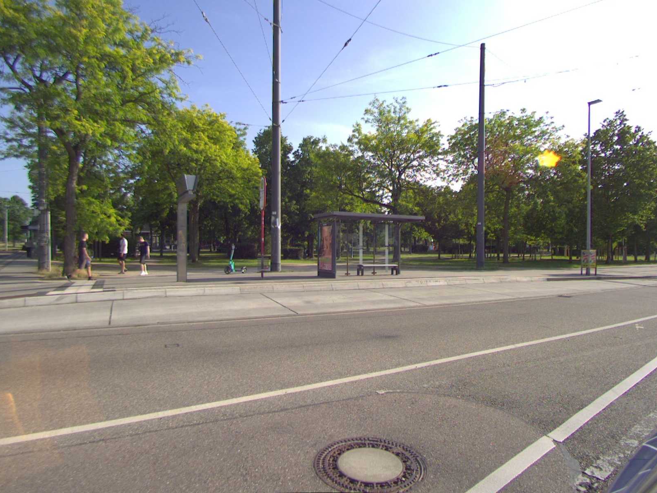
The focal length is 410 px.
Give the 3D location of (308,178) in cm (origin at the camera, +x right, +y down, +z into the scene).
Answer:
(-233, -785, 4910)

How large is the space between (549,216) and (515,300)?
2934 cm

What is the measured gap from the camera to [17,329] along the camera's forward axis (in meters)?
7.06

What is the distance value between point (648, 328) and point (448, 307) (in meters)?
3.92

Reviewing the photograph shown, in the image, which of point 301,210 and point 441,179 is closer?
point 441,179

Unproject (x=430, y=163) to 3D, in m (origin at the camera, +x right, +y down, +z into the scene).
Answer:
(7.38, -5.78, 29.35)

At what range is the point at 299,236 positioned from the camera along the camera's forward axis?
2322 inches

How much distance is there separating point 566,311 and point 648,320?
159 centimetres

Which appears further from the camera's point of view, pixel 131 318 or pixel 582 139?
pixel 582 139

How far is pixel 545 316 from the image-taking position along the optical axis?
29.2ft

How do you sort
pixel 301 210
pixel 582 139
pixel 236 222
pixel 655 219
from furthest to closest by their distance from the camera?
pixel 236 222, pixel 301 210, pixel 655 219, pixel 582 139

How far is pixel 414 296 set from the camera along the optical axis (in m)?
11.9

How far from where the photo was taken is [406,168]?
35481 mm

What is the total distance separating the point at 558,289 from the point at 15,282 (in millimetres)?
19122

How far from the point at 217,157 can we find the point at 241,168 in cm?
390

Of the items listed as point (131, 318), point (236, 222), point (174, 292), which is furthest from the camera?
point (236, 222)

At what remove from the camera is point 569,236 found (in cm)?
3501

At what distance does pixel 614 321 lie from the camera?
8340 mm

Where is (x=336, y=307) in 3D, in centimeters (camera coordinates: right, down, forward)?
(20, 141, 983)

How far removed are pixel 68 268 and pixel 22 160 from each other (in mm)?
10797

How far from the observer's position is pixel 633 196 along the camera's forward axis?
37126 mm

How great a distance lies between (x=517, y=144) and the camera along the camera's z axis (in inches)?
1086

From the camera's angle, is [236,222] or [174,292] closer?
[174,292]
